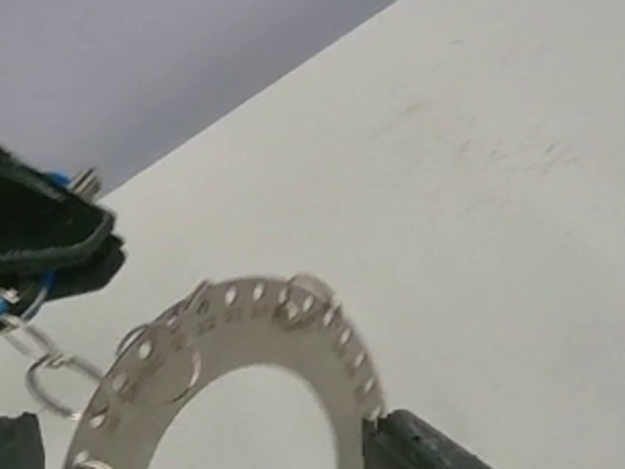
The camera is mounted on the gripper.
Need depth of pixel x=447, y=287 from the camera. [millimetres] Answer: 568
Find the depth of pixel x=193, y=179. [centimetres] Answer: 76.6
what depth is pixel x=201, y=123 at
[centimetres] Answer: 87.2
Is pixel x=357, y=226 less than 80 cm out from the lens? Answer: yep
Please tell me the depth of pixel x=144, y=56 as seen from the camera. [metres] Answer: 0.815
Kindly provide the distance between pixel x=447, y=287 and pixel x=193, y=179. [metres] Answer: 0.284
